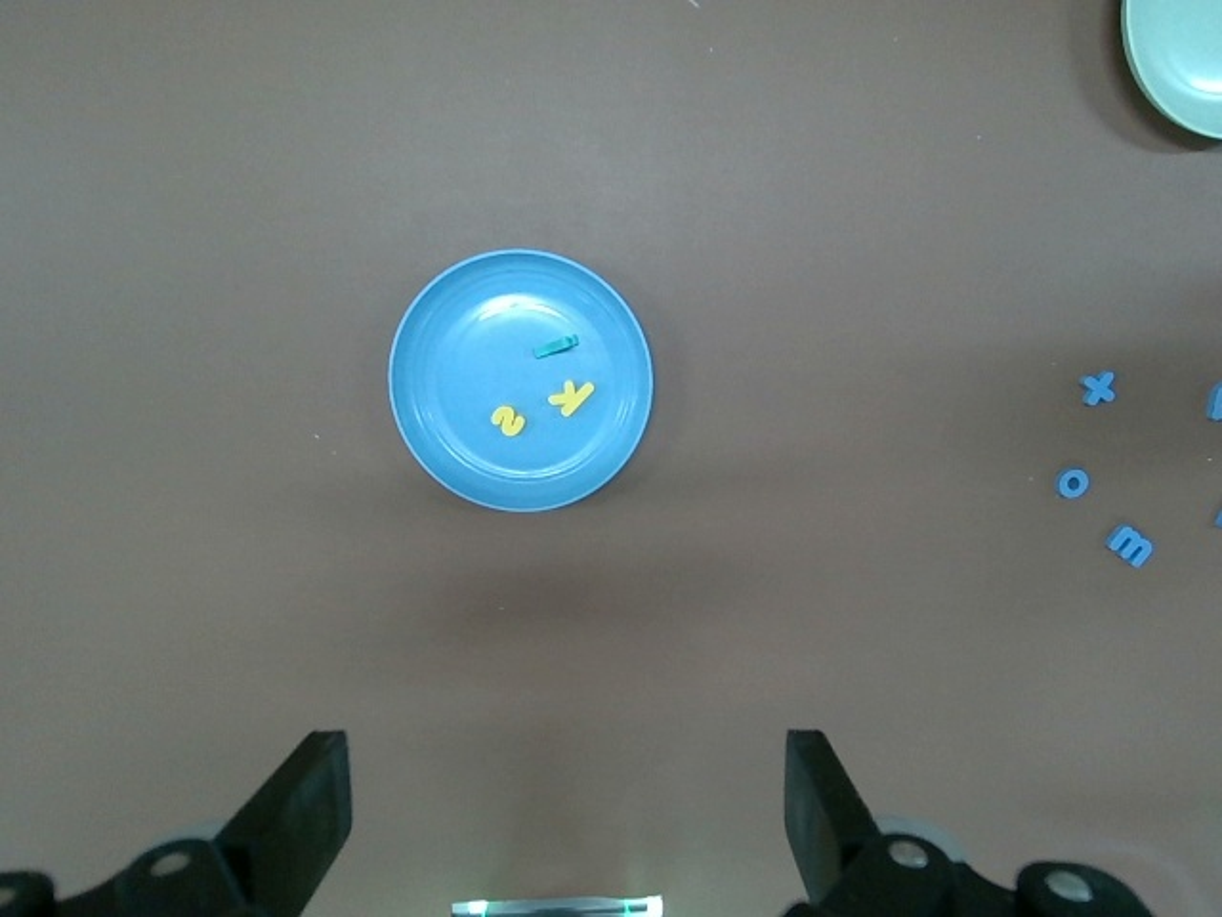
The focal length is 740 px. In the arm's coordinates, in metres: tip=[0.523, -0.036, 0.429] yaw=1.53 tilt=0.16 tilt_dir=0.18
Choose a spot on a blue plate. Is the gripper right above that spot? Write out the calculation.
Blue plate: at (520, 354)
Going straight down, the gripper lands at: (583, 416)
Offset right in the image ~ -0.047 m
Offset up in the image ~ 0.048 m
Image right, in the arm's axes = (cos(yaw), sin(yaw)) = (cos(1.53), sin(1.53)) = (0.041, 0.999)
Image up, in the arm's axes = (-sin(yaw), cos(yaw)) = (-0.999, 0.041)
Move = offset right * image right + offset up * image up = -0.047 * (0.041, 0.999) + 0.048 * (-0.999, 0.041) = (-0.050, -0.045) m
Target = tip + move = (0.523, -0.036) + (-0.050, -0.045) = (0.473, -0.081) m
Length of the move = sqrt((-0.050)**2 + (-0.045)**2) = 0.067 m
Lined up (within 0.02 m)? 0.067 >= 0.02, so no
